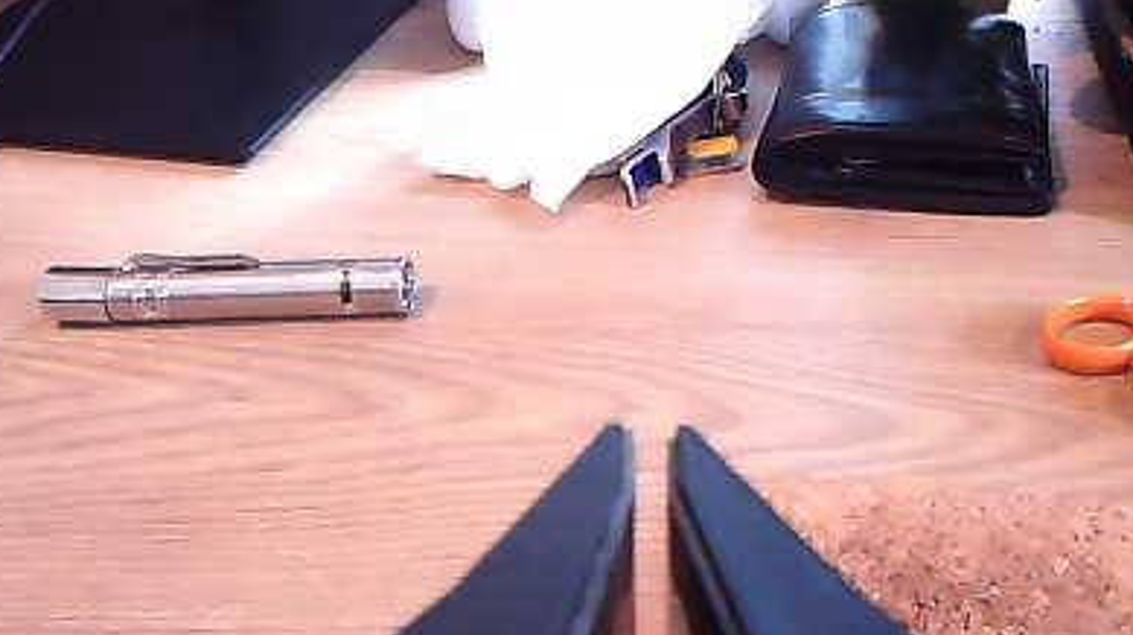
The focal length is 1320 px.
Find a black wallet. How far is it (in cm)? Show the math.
Position in the image: (895, 115)
Opposite edges: (775, 97), (1047, 121)
Apparent size = √((1047 − 775)² + (121 − 97)²) = 273 px
True size ≈ 8.9 cm
Depth = focal length × true size / apparent size = 1320 × 8.9 / 273 = 43.0 cm
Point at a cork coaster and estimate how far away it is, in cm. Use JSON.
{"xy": [1052, 601], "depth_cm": 27.9}
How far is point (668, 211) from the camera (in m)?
0.435
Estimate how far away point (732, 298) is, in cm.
39.0
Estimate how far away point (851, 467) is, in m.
0.326
